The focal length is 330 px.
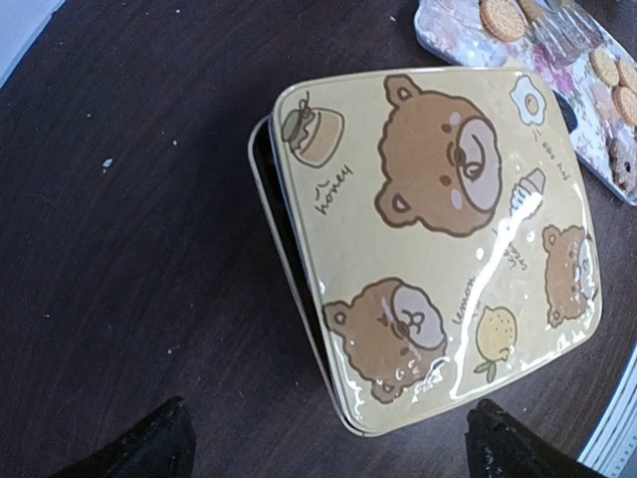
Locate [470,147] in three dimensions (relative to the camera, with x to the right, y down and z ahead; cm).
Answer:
(7.5, -5.3, 15.9)

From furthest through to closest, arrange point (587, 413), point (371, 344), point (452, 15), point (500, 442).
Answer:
point (587, 413) → point (452, 15) → point (371, 344) → point (500, 442)

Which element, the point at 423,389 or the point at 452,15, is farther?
the point at 452,15

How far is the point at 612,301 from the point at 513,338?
8.22 inches

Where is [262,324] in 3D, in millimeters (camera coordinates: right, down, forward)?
(-42, 49, 214)

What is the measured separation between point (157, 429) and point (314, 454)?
7.09 inches

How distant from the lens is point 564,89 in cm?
24.5

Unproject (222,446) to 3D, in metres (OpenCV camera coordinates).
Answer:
(-0.076, 0.144, 0.207)

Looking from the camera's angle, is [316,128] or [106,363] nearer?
[316,128]

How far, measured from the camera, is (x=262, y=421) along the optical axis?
212 mm

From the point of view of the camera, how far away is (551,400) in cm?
24.1

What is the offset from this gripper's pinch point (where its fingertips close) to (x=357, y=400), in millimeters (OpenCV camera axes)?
(14, 20, 57)

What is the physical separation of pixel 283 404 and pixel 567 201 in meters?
0.229

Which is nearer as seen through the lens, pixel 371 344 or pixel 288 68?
pixel 371 344

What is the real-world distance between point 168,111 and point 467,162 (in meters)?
0.200

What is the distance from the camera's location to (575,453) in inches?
9.69

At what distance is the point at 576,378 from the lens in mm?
245

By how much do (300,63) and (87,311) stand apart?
0.240 meters

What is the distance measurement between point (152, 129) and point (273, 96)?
9.0 centimetres

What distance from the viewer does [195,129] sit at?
21.1 cm

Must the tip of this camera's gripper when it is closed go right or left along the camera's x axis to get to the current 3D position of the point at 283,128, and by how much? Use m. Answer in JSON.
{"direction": "left", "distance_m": 0.022}

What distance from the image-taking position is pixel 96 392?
197 mm

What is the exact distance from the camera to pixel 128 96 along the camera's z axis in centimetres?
20.5

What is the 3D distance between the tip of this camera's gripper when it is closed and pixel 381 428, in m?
0.074

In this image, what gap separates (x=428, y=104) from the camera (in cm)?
15.8

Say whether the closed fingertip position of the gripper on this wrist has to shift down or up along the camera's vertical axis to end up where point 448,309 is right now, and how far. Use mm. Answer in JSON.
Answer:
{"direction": "up", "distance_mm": 24}

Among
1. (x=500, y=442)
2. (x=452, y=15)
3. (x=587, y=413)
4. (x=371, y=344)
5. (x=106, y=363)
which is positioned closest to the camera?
(x=500, y=442)
